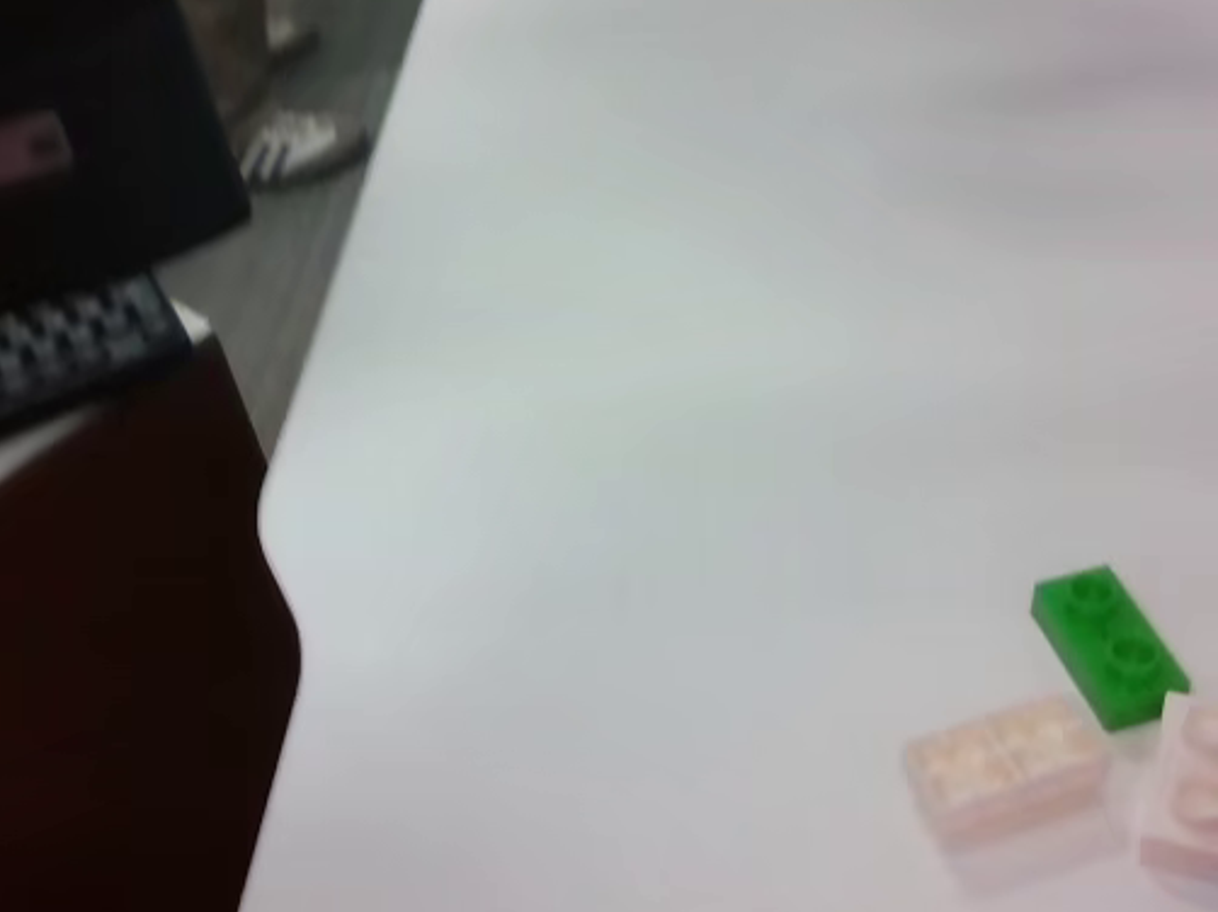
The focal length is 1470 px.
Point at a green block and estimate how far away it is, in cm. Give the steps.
Pixel: (1124, 670)
Edges: (1063, 578), (1155, 716)
Size in the image = sqrt((1155 - 1063)^2 + (716 - 578)^2) = 166 px
Real size: about 3.1 cm
Distance from the camera = focal length * real size / size in the image = 1470 * 3.1 / 166 = 27.5 cm
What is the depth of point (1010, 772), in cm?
27.3
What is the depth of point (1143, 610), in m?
0.299
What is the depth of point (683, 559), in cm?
33.4
